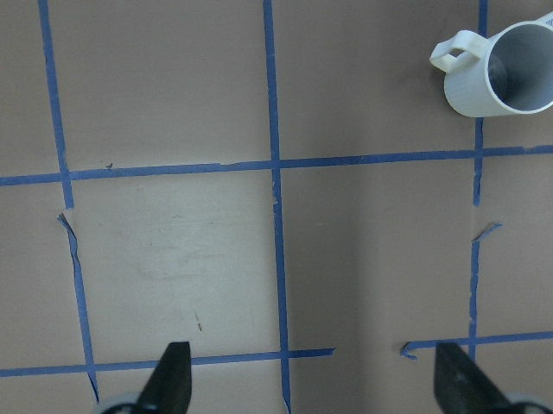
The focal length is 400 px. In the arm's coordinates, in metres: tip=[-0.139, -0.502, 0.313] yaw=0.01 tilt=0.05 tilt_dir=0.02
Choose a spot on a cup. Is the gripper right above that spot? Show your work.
Cup: at (499, 75)
Where the gripper would land: (278, 227)
Error right in the image: about 0.258 m
Error up in the image: about 0.169 m
Image right, in the arm's axes = (cos(yaw), sin(yaw)) = (cos(0.01), sin(0.01)) = (1.000, 0.010)
Image up, in the arm's axes = (-sin(yaw), cos(yaw)) = (-0.010, 1.000)
Move = error right * image right + error up * image up = 0.258 * (1.000, 0.010) + 0.169 * (-0.010, 1.000) = (0.256, 0.172) m
Target = tip + move = (-0.139, -0.502) + (0.256, 0.172) = (0.117, -0.330) m
Length of the move = sqrt(0.256^2 + 0.172^2) = 0.308 m
Lined up (within 0.02 m)? 0.308 >= 0.02, so no
